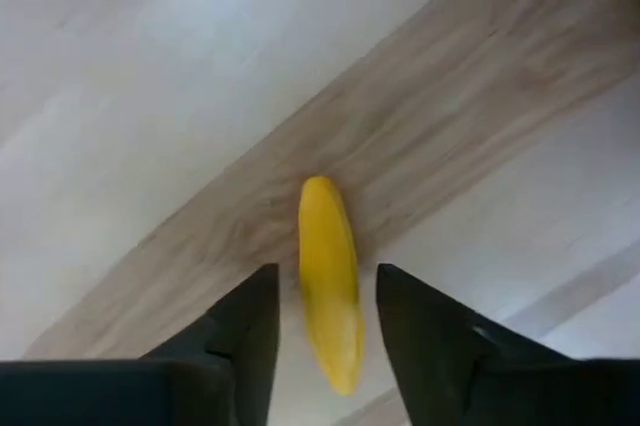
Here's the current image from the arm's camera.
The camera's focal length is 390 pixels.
Can you estimate how long the yellow corn is?
Options: 6.3cm | 12.9cm
Answer: 6.3cm
open gripper how much for the yellow corn?
Answer: 1.6cm
